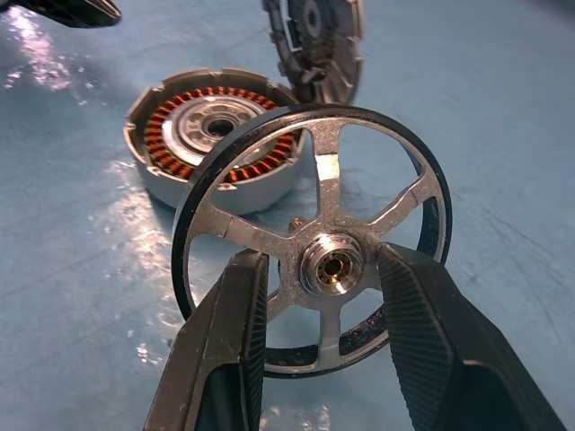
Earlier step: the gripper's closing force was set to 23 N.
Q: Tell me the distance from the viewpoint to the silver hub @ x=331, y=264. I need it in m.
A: 0.10
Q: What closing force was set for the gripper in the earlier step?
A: The closing force was set to 23 N.
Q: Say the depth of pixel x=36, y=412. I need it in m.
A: 0.13
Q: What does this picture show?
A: A gripper with two dark ridged fingers is at a spoked metal wheel with a black rim, with a round metal housing containing a ring of copper windings behind it on a blue-grey surface.
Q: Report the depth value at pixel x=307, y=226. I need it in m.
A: 0.09
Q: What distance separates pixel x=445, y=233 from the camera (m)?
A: 0.11
